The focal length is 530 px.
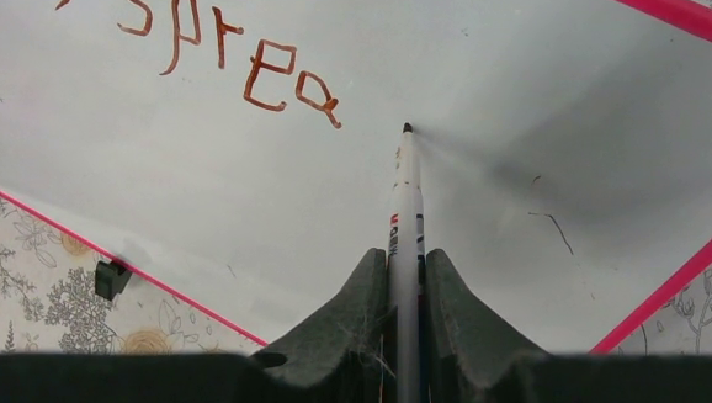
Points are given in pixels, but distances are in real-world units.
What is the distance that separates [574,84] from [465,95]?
1.35 inches

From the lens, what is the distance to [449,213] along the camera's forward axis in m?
0.204

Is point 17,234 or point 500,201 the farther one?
point 17,234

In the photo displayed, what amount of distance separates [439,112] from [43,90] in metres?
0.217

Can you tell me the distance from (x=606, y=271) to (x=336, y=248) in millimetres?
121

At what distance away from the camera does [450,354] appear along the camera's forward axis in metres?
0.077

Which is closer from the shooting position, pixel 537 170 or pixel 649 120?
pixel 649 120

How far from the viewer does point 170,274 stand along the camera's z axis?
359 millimetres

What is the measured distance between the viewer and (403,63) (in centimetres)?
17.0

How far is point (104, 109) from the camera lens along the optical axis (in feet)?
0.884

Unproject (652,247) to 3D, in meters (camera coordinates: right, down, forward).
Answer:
(0.100, 0.015, 0.171)

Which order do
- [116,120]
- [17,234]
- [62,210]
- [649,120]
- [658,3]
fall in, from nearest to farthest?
[658,3] < [649,120] < [116,120] < [62,210] < [17,234]

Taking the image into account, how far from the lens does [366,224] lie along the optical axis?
0.232m

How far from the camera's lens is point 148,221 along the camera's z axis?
323mm

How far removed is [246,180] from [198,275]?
114 mm

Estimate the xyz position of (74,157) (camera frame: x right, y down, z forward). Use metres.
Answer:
(-0.157, -0.025, 0.314)

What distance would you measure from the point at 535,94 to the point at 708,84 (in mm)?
46

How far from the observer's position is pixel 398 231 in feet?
0.476

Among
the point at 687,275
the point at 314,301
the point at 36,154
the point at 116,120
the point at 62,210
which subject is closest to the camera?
the point at 687,275

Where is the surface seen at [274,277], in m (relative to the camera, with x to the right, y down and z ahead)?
(-0.044, 0.042, 0.301)

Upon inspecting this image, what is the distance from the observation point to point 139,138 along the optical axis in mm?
272

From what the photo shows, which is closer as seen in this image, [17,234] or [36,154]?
[36,154]

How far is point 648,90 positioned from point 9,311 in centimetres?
47.0
